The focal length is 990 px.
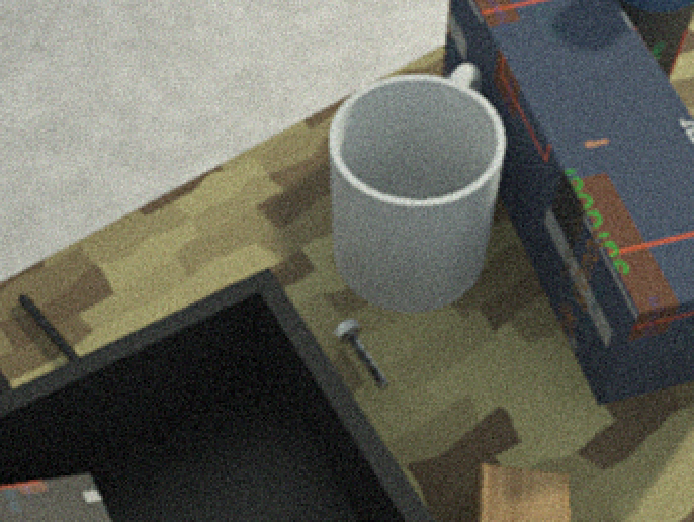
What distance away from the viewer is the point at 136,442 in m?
0.423

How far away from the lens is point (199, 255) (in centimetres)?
48.8

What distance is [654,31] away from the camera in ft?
1.624

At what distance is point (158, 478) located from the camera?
16.45 inches

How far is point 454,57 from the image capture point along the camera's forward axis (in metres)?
0.527

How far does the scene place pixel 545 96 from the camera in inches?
17.36

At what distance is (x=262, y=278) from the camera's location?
0.389m

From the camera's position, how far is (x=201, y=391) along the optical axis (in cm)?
42.0
